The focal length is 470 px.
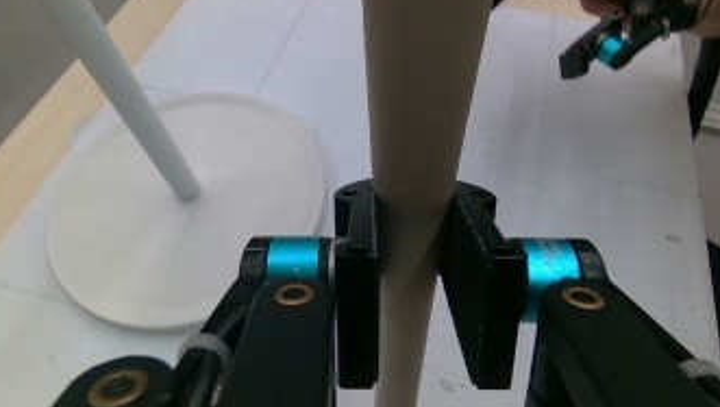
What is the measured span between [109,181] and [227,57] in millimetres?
165

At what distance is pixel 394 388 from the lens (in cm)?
14.0

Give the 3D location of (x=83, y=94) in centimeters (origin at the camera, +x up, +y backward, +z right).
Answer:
(10.5, -45.2, -26.5)

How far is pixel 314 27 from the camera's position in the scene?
1.553ft

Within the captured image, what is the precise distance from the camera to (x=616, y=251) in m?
0.332

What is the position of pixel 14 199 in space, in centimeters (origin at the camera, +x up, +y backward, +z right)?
(0.4, -38.6, -28.2)

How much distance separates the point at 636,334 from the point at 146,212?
0.349 metres

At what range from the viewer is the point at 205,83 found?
43.5 centimetres

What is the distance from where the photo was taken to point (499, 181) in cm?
36.7

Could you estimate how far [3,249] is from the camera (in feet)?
1.148

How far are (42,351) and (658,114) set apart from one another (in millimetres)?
503

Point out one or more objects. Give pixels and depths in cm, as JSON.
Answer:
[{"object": "handle", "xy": [416, 101], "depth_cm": 7.7}]

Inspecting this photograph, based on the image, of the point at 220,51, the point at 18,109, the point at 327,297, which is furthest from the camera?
the point at 18,109

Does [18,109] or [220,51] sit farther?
[18,109]

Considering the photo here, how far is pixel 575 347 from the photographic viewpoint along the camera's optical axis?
58mm

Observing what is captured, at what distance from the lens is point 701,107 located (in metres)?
0.424

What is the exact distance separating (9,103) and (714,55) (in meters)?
1.564

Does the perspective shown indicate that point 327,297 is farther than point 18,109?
No
